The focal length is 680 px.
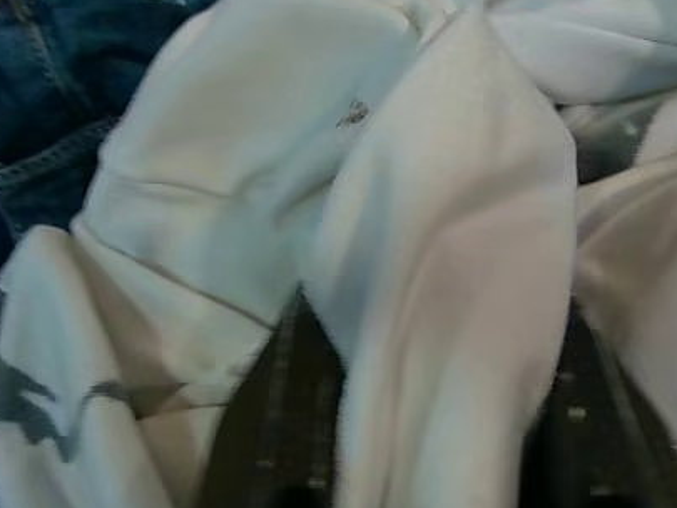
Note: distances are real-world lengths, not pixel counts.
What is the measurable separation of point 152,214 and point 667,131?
8.7cm

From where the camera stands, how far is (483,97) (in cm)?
7.9

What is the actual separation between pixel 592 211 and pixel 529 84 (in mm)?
22

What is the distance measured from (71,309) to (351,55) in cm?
6.1

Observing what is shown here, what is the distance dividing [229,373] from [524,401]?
5.2cm

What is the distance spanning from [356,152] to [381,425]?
3.0cm

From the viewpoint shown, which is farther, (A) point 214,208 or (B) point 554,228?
(A) point 214,208

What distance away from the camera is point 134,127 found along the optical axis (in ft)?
0.400

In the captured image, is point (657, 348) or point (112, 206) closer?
point (657, 348)

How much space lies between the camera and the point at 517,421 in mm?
67

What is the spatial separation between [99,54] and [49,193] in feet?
0.144

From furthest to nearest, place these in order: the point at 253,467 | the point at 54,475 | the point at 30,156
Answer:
the point at 30,156 → the point at 54,475 → the point at 253,467

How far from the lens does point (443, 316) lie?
0.068 metres

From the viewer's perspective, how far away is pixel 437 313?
0.224 ft

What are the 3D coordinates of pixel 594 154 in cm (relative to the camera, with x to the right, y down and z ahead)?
(4.2, -1.6, 10.8)

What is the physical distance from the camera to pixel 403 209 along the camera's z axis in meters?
0.069

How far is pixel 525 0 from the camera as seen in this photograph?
12.0 centimetres

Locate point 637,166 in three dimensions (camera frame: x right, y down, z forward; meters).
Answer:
(0.045, -0.013, 0.100)

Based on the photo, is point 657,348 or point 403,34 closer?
point 657,348

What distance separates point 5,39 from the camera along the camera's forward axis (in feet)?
0.664

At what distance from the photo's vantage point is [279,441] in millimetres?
68

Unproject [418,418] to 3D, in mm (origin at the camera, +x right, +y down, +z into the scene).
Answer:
(8, 16, 66)

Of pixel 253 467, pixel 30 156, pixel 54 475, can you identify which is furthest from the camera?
pixel 30 156
